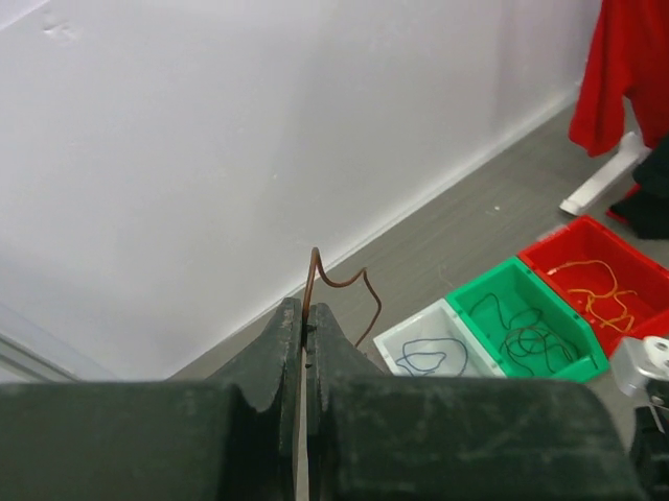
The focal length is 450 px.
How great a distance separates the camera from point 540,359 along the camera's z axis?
64.4cm

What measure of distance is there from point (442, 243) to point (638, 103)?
35.3cm

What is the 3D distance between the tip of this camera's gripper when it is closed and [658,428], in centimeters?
31.6

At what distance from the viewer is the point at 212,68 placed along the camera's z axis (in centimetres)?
59.0

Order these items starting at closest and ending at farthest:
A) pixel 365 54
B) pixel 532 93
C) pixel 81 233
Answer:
1. pixel 81 233
2. pixel 365 54
3. pixel 532 93

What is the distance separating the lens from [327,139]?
29.08 inches

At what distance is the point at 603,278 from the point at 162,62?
685mm

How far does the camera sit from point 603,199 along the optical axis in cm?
77.2

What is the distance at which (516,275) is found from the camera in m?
0.67

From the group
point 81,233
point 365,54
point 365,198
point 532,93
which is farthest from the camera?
point 532,93

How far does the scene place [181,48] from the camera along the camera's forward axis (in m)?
0.56

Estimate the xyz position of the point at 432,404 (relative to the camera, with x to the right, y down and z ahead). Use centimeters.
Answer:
(0.7, 1.2, 3.4)

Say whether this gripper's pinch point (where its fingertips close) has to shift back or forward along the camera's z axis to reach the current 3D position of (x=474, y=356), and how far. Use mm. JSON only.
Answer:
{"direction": "forward", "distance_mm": 477}

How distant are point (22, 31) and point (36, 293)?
1.189ft

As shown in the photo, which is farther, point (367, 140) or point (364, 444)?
point (367, 140)

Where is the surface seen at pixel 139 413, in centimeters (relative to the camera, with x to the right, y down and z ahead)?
(-1.4, 1.2, 3.3)

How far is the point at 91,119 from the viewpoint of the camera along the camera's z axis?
55.2cm

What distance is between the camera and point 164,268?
725mm

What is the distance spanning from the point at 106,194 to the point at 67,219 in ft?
0.21

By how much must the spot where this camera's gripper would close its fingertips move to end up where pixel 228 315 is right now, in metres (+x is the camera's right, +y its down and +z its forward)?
(-0.191, 0.105, 0.698)

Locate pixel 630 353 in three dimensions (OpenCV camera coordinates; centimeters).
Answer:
(20.6, 7.2, 32.3)

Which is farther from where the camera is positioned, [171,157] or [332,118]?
[332,118]

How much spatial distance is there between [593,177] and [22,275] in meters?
0.91

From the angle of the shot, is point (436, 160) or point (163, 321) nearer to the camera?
point (163, 321)

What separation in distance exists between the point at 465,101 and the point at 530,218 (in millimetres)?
241

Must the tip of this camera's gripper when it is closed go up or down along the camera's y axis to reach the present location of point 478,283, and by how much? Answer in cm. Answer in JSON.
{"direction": "down", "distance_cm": 2.9}

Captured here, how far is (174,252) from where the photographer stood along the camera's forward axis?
717 millimetres
